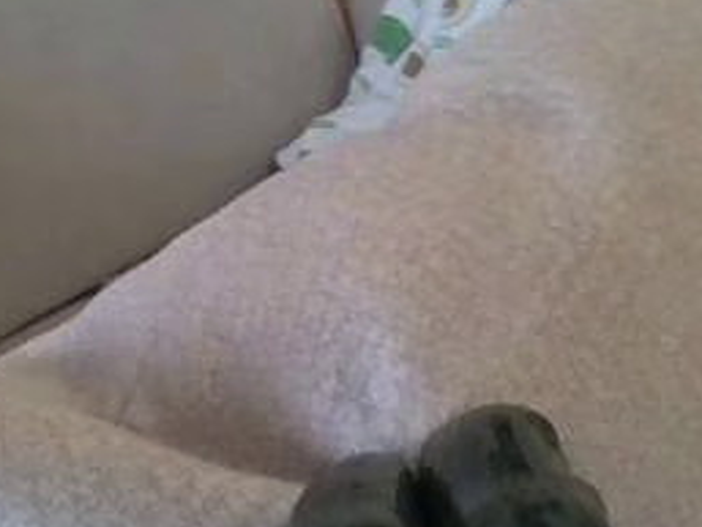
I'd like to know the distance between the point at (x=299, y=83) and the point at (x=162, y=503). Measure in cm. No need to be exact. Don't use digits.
eighty-five centimetres
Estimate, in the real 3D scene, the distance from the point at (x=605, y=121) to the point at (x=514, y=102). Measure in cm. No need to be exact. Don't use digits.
one centimetre
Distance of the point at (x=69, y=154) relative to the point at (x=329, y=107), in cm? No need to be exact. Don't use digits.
twenty-two centimetres
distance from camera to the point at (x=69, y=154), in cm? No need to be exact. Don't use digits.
eighty-six centimetres
